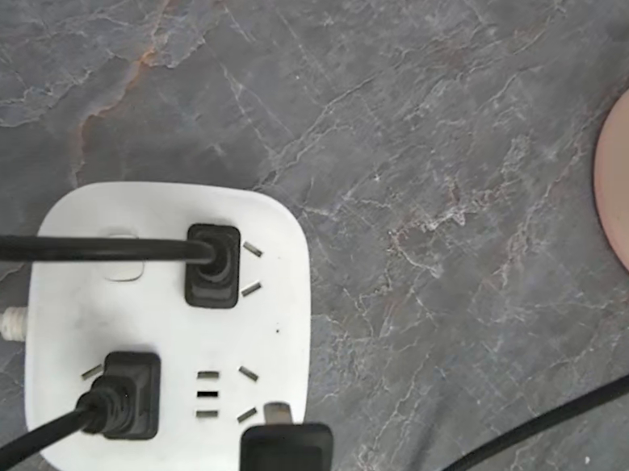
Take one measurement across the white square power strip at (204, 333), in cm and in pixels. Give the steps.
Real size ≈ 9.7 cm
Edge pixels: (27, 327), (309, 338)
Size in pixels = sqrt((309 - 27)^2 + (338 - 327)^2) = 282 px
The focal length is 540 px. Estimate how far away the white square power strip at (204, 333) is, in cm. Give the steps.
Depth = focal length * real size / size in pixels = 540 * 9.7 / 282 = 18.6 cm
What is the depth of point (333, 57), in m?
0.24
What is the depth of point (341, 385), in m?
0.23
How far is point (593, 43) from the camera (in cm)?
26.1
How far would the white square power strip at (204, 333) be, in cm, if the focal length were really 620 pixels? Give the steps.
Depth = focal length * real size / size in pixels = 620 * 9.7 / 282 = 21.3 cm
